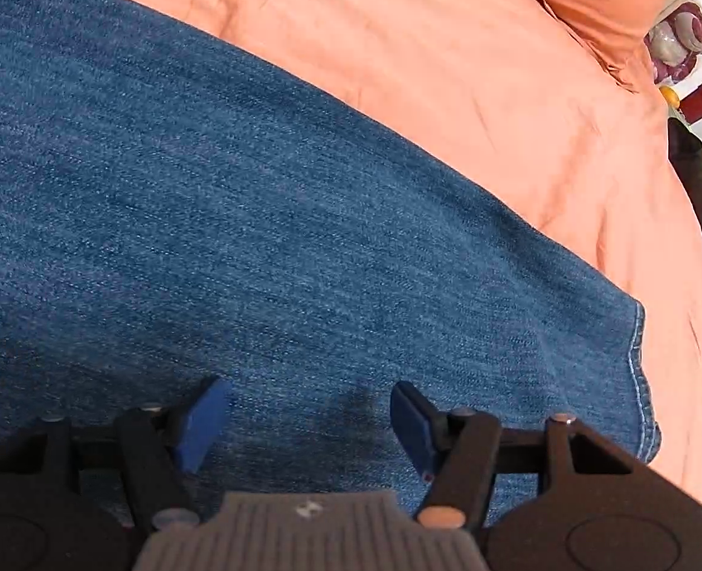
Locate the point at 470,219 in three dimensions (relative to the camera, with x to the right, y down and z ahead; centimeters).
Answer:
(6.9, -3.7, 25.0)

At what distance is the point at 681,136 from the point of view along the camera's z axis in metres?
0.67

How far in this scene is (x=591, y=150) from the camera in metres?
0.40

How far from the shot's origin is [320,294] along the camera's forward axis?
7.28 inches

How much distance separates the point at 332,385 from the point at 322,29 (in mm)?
211

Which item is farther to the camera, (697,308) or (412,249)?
(697,308)

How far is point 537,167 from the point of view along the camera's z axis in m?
0.33

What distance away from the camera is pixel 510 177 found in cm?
29.9

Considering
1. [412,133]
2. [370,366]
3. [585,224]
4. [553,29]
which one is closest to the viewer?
[370,366]

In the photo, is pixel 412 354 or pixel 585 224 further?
pixel 585 224

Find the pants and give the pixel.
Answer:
[133,189]

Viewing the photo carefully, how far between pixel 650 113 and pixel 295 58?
789 millimetres

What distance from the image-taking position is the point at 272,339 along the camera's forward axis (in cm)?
16.8

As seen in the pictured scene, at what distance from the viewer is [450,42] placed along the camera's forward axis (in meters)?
0.33

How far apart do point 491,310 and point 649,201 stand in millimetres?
405

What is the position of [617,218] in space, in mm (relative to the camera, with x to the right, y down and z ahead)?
(268, -66, 389)

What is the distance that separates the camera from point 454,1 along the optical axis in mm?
379

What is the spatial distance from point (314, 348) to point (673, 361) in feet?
1.38
